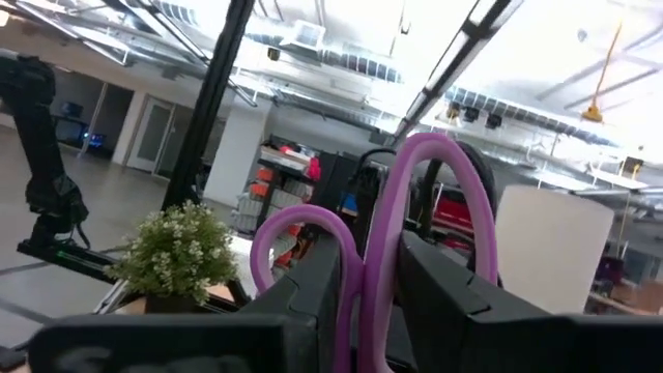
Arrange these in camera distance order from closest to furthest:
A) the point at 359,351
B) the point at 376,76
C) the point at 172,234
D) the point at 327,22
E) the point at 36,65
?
the point at 359,351 → the point at 172,234 → the point at 36,65 → the point at 327,22 → the point at 376,76

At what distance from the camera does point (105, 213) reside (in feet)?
11.569

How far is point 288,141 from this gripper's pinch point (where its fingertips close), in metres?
4.944

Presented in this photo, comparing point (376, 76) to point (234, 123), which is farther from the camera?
point (234, 123)

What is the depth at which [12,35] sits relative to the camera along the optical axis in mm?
4897

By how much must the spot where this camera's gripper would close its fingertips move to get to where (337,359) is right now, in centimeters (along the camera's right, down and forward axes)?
(-1.0, 2.8, -1.9)

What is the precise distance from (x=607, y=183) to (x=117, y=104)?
7108 mm

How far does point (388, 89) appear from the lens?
433.1 cm

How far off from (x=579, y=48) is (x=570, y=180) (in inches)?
90.59

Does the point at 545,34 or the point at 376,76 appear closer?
the point at 545,34

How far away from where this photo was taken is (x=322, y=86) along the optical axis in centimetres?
458.2

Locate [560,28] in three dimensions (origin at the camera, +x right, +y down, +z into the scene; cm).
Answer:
(191.8, -134.5, 281.0)

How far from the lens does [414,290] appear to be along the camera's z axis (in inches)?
3.30

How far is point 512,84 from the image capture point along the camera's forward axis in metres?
3.669

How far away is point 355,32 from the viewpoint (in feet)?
11.942

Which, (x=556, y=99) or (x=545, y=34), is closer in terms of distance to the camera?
(x=545, y=34)

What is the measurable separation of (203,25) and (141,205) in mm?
2393

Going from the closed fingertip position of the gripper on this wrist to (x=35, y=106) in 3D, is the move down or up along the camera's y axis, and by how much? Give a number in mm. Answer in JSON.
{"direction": "up", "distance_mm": 173}

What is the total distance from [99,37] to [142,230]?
596.3 cm

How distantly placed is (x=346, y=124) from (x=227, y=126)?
1.847 metres

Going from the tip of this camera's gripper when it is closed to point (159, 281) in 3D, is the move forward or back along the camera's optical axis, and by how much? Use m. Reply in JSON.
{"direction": "forward", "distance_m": 0.382}

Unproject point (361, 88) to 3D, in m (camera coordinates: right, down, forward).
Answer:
(0.361, -1.328, 4.511)

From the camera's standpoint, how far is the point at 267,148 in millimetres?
3326

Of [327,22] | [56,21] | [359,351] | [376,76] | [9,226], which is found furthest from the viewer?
[56,21]

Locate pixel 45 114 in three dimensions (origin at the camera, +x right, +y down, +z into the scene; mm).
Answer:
(-562, -142, 645)

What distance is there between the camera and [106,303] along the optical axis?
1.871 feet

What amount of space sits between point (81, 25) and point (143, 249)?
6003 millimetres
